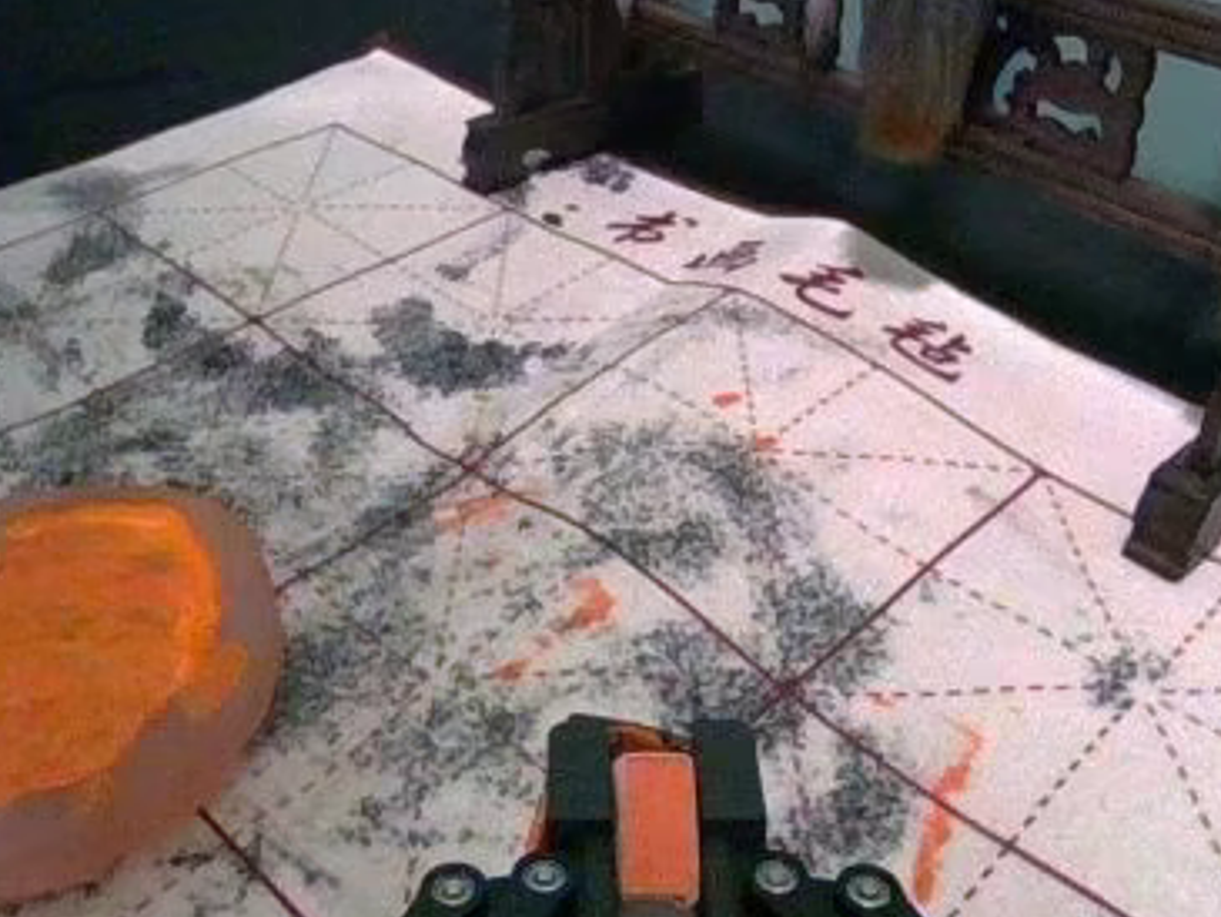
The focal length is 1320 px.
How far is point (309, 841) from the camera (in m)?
0.24
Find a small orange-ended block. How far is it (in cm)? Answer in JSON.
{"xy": [657, 788], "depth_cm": 14.8}
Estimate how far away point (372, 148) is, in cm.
47.9
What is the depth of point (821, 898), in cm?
13.2
